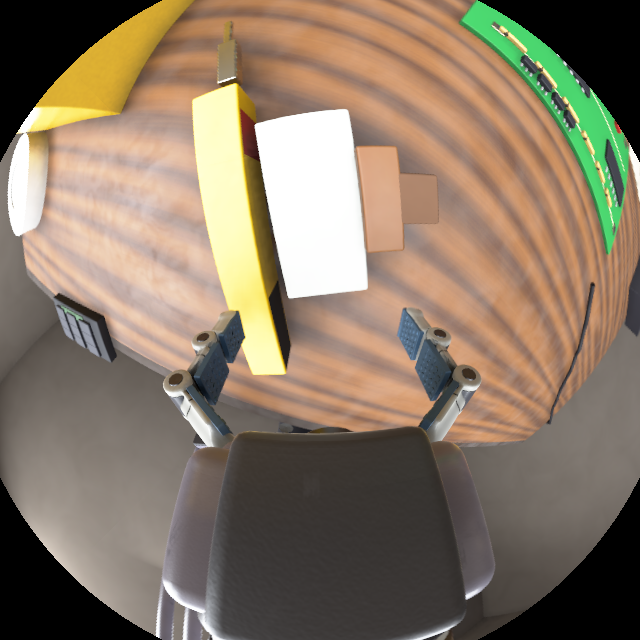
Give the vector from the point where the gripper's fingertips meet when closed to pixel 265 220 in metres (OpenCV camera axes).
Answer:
(-0.044, -0.079, 0.012)

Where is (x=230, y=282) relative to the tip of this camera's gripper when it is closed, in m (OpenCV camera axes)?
(-0.066, -0.029, 0.005)

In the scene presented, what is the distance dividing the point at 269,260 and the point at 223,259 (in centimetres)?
3.9

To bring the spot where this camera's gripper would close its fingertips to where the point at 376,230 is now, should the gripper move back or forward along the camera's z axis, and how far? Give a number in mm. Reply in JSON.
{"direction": "back", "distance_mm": 17}

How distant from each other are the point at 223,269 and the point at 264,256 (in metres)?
0.031

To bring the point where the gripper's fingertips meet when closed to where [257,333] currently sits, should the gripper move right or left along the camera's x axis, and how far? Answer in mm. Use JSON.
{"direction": "left", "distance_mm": 52}

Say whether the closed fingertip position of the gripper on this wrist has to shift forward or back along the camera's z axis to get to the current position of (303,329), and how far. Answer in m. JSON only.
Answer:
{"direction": "forward", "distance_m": 0.081}

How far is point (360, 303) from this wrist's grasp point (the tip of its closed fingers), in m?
0.077

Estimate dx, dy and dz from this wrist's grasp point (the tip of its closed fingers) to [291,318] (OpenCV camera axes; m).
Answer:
(-0.030, -0.003, 0.074)

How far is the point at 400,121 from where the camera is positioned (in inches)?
4.43

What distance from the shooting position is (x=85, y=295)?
19.4cm

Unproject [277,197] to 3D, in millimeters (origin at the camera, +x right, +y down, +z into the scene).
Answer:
(-27, -78, 120)

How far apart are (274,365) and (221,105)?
21.0cm

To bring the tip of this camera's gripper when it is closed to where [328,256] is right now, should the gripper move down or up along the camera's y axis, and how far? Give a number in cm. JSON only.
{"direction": "up", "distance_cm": 4.5}

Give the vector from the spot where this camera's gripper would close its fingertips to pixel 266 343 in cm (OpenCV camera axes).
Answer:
(-4.5, 1.8, 3.4)

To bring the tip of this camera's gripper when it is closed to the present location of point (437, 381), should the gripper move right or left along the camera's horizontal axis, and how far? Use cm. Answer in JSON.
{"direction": "right", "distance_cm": 5.6}

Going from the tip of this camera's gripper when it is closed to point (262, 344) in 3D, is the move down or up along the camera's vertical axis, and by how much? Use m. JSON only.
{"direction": "down", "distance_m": 0.019}

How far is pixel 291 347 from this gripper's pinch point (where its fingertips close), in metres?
0.104

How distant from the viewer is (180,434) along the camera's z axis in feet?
3.834

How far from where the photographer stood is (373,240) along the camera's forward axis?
126 millimetres
